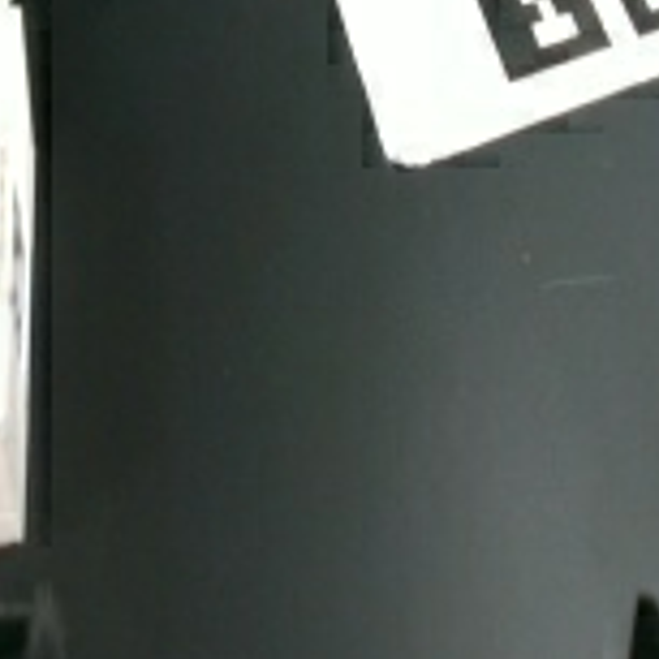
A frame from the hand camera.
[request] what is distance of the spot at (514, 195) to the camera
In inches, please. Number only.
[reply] 8.6
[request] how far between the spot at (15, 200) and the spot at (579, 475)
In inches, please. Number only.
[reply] 5.8
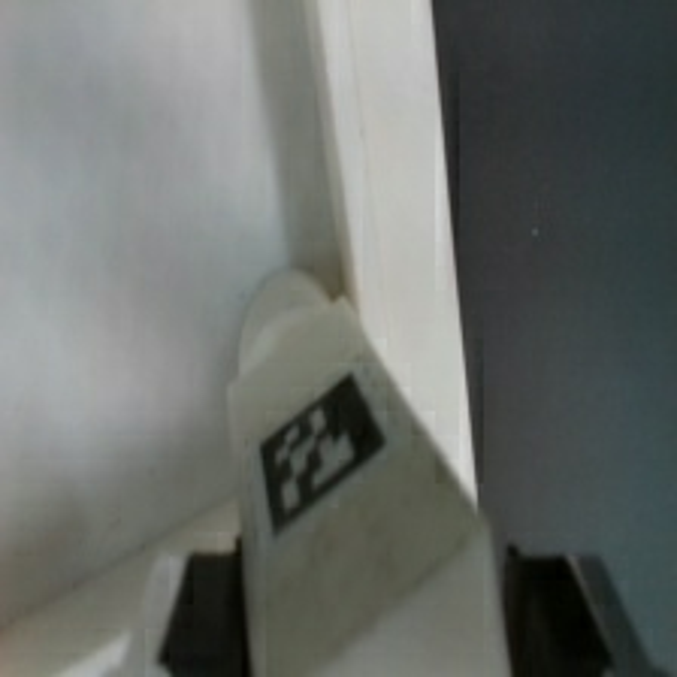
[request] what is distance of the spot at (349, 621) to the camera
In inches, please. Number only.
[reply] 2.8
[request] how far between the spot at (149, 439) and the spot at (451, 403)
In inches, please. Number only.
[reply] 3.6
